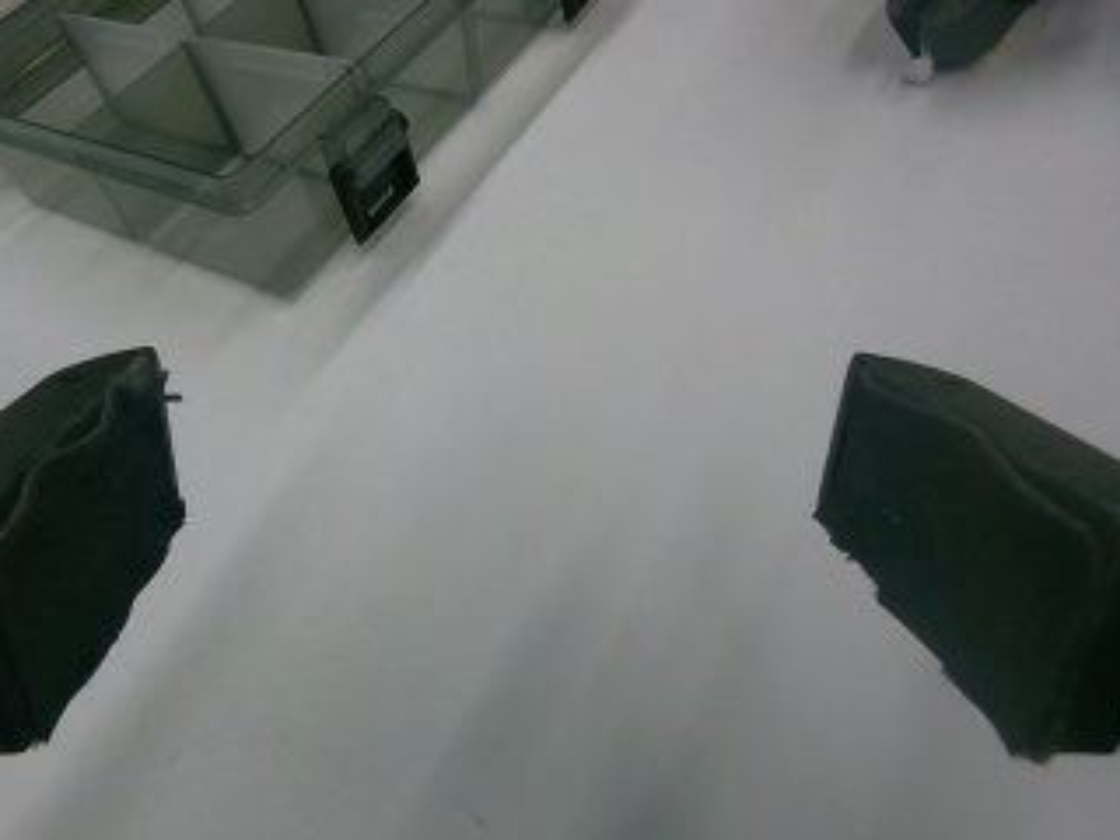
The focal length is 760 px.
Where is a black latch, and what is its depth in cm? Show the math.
Position in the image: (369, 148)
Edge pixels: (353, 116), (392, 207)
Span in the image = √((392 − 353)² + (207 − 116)²) = 99 px
True span ≈ 2.7 cm
Distance = focal length × true span / span in the image = 760 × 2.7 / 99 = 20.7 cm
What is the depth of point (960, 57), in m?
0.208
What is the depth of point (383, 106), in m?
0.195
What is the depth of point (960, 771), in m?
0.117
